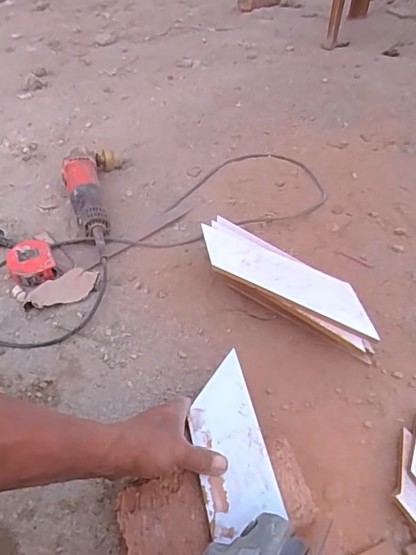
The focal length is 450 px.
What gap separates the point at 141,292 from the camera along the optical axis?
734 millimetres

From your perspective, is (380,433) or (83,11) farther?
(83,11)

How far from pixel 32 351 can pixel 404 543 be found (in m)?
0.51

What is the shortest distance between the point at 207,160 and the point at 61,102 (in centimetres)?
57.8

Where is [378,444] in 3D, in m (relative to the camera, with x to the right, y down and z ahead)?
(0.199, 0.194, 0.525)

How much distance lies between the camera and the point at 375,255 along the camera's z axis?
764 millimetres

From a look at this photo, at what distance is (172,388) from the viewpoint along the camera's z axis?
0.60m

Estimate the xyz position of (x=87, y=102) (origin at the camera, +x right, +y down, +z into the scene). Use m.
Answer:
(-0.351, -0.510, 1.324)

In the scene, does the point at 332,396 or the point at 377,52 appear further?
the point at 377,52

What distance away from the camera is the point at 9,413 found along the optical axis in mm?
339

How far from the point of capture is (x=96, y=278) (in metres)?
0.73

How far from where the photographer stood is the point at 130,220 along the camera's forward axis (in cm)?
88.3

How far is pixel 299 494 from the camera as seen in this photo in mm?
447

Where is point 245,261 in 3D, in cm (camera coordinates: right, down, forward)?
(5.4, -2.4, 65.8)

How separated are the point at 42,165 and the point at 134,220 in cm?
31.7

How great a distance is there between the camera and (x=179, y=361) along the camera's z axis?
0.63 metres

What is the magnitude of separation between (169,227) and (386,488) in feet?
1.83

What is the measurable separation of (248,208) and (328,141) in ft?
1.06

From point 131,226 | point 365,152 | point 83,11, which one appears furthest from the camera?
point 83,11

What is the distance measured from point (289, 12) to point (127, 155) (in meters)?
1.32

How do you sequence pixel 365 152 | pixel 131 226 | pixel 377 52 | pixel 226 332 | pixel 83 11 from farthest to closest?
pixel 83 11
pixel 377 52
pixel 365 152
pixel 131 226
pixel 226 332

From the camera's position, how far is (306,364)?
61.8cm

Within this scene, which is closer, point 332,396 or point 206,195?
point 332,396
